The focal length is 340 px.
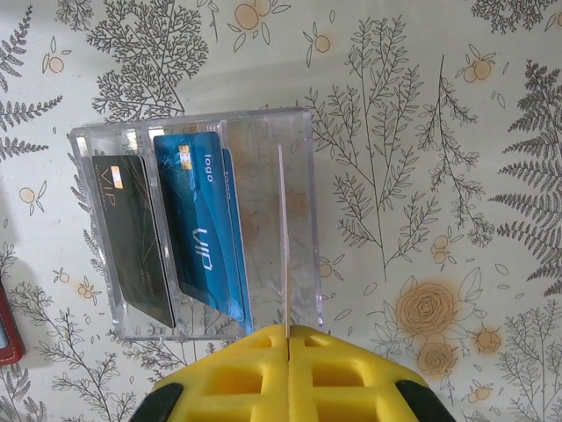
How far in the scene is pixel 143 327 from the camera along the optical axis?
214mm

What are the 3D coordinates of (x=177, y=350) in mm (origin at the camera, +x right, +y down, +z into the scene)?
(-69, 91, 223)

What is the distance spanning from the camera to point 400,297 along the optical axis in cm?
22.7

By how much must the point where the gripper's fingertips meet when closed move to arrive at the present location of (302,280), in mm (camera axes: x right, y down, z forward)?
(11, 8, 122)

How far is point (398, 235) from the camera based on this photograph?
0.216 metres

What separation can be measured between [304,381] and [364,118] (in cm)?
16.4

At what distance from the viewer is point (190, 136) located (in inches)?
5.84

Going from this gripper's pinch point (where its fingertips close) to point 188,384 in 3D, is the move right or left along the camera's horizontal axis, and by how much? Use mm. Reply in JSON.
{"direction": "left", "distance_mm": 19}

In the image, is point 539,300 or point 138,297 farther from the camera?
point 539,300

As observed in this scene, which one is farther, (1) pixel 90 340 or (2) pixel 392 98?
(1) pixel 90 340

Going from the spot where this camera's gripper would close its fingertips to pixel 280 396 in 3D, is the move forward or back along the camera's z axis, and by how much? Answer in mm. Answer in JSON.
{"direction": "back", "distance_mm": 35}

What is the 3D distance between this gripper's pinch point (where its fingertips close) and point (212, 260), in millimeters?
76

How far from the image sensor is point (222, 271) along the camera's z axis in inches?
6.21

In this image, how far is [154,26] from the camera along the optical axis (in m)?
0.176

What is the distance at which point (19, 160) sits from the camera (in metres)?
0.186

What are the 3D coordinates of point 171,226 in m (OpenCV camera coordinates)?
(-0.057, 0.008, 0.176)

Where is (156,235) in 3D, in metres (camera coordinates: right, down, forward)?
(-0.058, 0.011, 0.156)

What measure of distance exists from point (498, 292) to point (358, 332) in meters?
0.100

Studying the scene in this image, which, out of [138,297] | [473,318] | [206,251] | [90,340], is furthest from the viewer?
[473,318]

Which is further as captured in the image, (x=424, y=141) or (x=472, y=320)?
(x=472, y=320)

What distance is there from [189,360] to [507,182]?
0.234 m

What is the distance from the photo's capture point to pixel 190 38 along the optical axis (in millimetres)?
179

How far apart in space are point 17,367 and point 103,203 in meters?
0.131

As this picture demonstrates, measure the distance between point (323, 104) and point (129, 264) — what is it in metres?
0.137

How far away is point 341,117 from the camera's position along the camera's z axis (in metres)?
0.195

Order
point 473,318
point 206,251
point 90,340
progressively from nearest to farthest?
point 206,251 < point 90,340 < point 473,318

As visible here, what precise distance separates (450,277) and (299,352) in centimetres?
18.9
